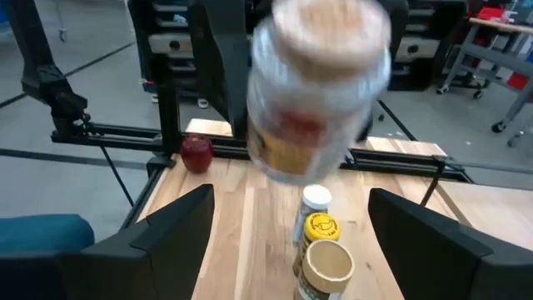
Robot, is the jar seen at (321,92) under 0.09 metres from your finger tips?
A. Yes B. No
A
